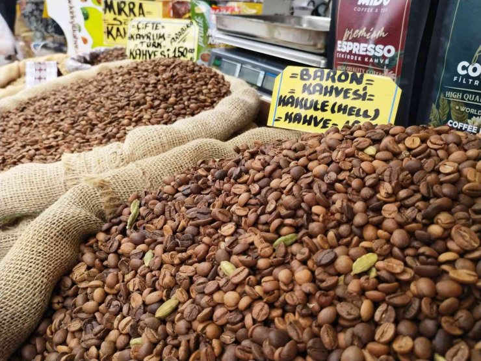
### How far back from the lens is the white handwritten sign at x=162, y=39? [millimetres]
That's 984 millimetres.

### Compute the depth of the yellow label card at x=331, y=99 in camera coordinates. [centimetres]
That's 65.5 centimetres.

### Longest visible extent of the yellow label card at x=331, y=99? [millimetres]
Maybe 146 millimetres.

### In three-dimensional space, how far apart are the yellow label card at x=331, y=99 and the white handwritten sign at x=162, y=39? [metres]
Straight line: 0.432 metres.

